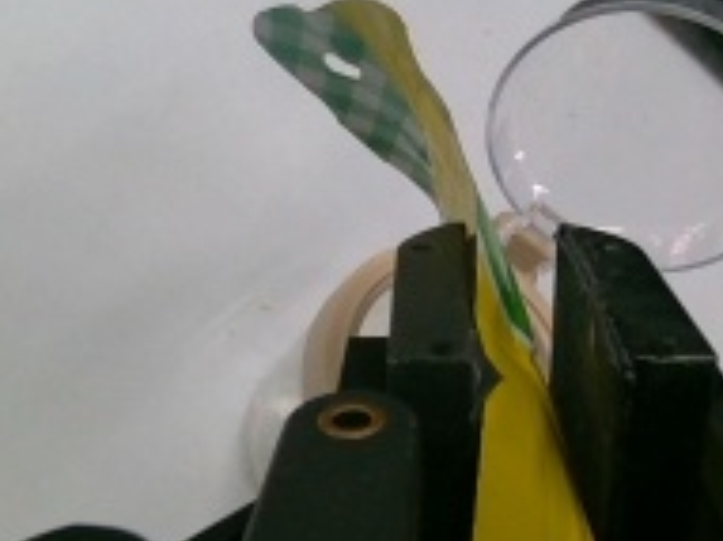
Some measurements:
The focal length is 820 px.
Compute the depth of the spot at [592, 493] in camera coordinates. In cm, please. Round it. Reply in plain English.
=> The range from the camera to the spot at [592, 493] is 8 cm.
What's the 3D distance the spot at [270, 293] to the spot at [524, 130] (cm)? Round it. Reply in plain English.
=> The distance separating the spot at [270, 293] and the spot at [524, 130] is roughly 13 cm.
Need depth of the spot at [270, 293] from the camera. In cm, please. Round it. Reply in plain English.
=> From the viewpoint of this photo, the spot at [270, 293] is 31 cm away.
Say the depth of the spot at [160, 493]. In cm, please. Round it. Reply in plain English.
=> From the lens, the spot at [160, 493] is about 27 cm away.
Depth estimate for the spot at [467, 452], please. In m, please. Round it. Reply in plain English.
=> Looking through the camera, the spot at [467, 452] is about 0.08 m away.
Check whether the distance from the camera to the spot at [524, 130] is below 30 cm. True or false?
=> True
